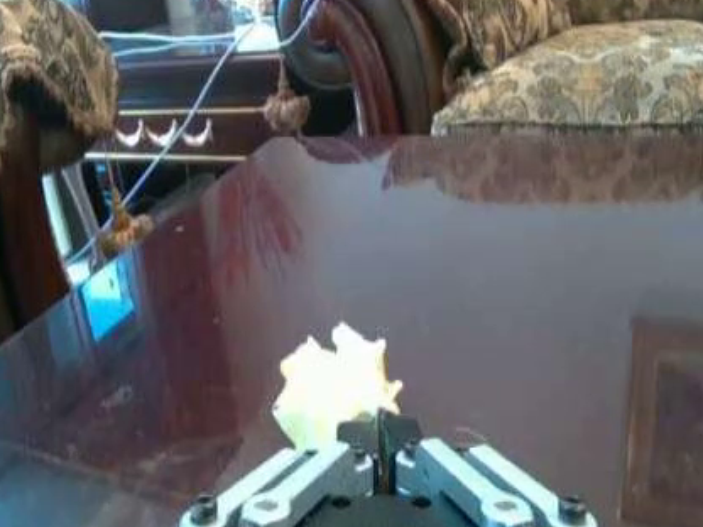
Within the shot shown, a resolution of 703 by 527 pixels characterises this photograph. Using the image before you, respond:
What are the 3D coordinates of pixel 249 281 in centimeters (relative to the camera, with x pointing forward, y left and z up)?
(37.1, 6.9, -0.9)

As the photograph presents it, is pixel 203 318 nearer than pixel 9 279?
Yes

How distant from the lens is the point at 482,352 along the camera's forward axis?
0.928ft

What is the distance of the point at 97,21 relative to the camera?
1.934m

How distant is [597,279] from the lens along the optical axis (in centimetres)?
32.5

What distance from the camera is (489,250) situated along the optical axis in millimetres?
368

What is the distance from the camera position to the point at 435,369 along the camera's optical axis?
278 mm

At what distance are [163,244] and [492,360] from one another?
10.64 inches

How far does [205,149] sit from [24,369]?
1061 millimetres

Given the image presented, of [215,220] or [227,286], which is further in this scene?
[215,220]

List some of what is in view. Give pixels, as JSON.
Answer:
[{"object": "cream paper wad", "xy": [335, 380]}]

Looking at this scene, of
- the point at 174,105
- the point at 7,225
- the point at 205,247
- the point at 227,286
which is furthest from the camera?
the point at 174,105

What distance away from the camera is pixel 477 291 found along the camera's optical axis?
1.080ft

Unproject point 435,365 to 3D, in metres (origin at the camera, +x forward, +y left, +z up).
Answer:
(0.279, -0.042, -0.039)

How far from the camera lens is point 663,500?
20.1 centimetres

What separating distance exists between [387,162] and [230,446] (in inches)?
12.62

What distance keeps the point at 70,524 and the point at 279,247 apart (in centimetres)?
21.4

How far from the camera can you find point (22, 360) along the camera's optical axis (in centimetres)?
31.8
